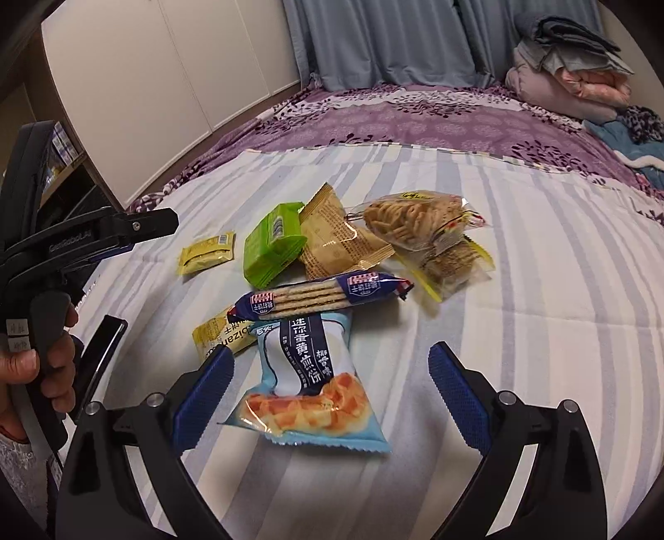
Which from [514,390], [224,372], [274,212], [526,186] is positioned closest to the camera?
[224,372]

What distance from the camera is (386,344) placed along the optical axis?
0.17m

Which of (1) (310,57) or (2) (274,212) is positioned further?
(1) (310,57)

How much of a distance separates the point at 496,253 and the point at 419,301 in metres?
0.09

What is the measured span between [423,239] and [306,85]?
56.31 inches

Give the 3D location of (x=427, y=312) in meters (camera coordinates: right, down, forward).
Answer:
(0.071, 0.028, 0.177)

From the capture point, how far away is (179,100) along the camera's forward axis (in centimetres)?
58.9

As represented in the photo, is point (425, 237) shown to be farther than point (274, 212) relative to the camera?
No

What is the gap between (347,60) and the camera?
3.248ft

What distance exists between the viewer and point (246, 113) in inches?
35.30

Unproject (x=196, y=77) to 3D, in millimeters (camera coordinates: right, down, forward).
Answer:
(-478, -702, 612)

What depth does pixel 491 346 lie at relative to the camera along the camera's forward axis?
0.15 metres

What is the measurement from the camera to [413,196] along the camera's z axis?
20.4 centimetres

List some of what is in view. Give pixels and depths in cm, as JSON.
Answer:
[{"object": "dark blue cracker sleeve", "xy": [322, 295], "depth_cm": 16.3}, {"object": "green pack", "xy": [274, 245], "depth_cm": 20.3}, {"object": "tan packet", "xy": [340, 245], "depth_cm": 19.8}, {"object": "bed", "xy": [540, 291], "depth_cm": 15.8}, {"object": "light blue cookie packet", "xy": [307, 386], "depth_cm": 13.1}]

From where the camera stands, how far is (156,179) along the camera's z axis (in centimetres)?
61.6

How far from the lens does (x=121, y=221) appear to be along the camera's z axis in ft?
0.32

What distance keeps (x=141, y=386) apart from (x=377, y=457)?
22.4 centimetres

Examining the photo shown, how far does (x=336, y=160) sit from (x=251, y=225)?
30.3 centimetres
